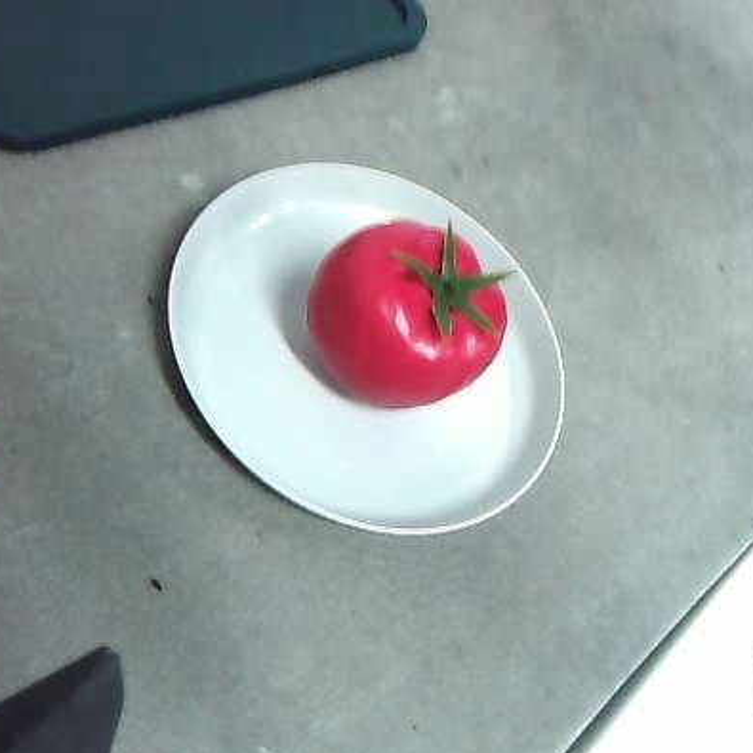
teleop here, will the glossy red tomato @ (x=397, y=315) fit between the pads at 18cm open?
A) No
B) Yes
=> B) Yes
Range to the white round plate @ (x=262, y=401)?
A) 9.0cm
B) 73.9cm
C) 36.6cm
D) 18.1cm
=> C) 36.6cm
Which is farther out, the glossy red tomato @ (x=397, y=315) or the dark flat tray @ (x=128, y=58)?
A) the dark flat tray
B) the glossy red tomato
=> A) the dark flat tray
